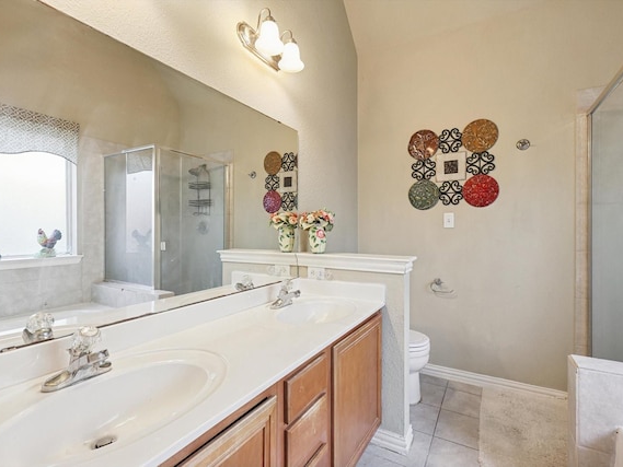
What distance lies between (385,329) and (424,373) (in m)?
1.15

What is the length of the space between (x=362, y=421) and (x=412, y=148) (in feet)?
6.59

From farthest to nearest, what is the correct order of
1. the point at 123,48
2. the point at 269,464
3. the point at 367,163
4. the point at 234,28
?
1. the point at 367,163
2. the point at 234,28
3. the point at 123,48
4. the point at 269,464

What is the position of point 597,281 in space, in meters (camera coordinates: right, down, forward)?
(1.83, 0.31, 1.98)

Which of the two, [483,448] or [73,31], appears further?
[483,448]

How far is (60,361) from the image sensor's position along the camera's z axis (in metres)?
0.90

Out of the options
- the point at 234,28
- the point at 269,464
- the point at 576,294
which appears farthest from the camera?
the point at 576,294

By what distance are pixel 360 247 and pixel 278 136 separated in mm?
1345

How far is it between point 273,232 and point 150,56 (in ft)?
3.36

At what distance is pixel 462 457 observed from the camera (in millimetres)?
1640

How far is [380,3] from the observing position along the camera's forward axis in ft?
8.05

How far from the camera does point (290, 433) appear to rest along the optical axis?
0.98 m

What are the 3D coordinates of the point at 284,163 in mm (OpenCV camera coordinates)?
(-162, -420, 1904)

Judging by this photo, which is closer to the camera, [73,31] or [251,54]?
[73,31]

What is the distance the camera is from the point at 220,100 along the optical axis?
4.92 ft

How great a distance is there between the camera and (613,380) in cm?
121

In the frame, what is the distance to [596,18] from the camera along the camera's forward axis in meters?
2.01

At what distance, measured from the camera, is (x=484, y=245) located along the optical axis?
2.34 meters

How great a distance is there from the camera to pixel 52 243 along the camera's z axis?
3.06 feet

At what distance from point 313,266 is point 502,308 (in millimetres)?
1480

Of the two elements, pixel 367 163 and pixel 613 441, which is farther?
pixel 367 163

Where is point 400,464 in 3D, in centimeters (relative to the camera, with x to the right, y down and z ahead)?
(46, 119, 162)

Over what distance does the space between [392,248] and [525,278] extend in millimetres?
967
